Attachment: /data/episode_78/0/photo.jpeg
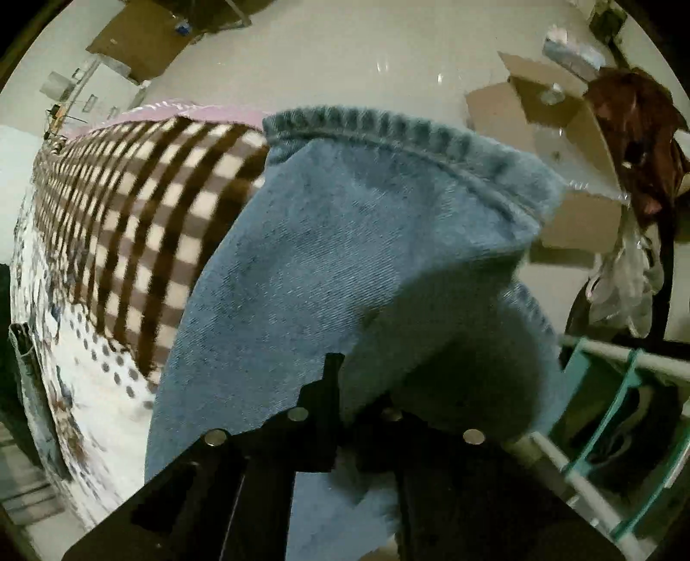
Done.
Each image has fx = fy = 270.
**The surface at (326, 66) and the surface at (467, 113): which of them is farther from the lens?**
The surface at (326, 66).

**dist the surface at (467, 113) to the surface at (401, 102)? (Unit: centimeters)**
Approx. 17 centimeters.

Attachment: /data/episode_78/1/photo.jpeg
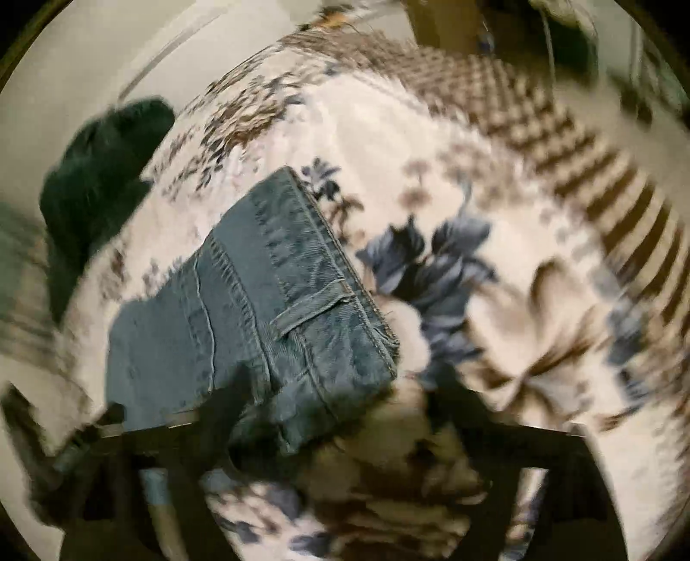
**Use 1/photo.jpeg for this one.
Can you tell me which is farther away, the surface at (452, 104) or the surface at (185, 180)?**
The surface at (185, 180).

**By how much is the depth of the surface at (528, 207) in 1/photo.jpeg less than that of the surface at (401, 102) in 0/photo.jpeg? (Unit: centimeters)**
43 centimeters.

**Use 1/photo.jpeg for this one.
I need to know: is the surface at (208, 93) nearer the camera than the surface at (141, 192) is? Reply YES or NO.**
NO.

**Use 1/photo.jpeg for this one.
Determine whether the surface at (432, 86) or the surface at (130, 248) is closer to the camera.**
The surface at (432, 86).

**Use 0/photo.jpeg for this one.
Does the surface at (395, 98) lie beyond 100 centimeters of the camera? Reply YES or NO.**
NO.

